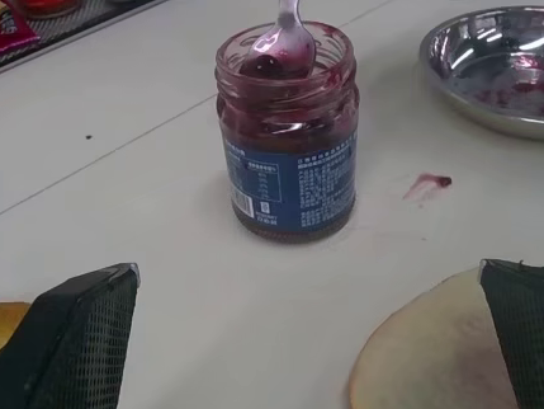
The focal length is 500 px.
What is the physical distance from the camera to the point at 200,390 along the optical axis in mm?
171

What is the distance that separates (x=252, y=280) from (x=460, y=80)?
186 millimetres

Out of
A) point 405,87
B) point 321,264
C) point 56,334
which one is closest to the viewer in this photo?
point 56,334

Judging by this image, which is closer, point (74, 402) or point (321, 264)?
point (74, 402)

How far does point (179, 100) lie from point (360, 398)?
0.229 meters

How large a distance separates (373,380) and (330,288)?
0.051 metres

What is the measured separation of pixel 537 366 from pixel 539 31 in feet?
0.983

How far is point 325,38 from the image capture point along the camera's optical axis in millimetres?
198

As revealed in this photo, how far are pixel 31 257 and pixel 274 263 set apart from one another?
0.371 ft

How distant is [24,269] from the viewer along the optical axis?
0.222 m

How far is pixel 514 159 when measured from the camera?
0.256 metres

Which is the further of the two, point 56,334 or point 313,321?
point 313,321

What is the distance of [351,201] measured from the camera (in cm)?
22.4

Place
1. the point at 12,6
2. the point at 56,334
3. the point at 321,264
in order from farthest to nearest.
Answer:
the point at 12,6
the point at 321,264
the point at 56,334

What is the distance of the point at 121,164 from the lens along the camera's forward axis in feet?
0.911

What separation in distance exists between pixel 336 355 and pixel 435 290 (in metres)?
0.043

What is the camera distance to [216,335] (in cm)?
18.9

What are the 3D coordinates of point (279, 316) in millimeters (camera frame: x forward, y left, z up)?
(194, -3, -44)

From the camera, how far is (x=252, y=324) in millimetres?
192

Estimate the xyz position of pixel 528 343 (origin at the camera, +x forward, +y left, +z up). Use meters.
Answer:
(0.084, -0.044, -0.024)

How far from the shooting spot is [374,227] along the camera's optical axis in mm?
227

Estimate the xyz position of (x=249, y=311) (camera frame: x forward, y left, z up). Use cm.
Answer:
(19.7, 0.9, -4.3)

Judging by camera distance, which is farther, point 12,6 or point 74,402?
point 12,6
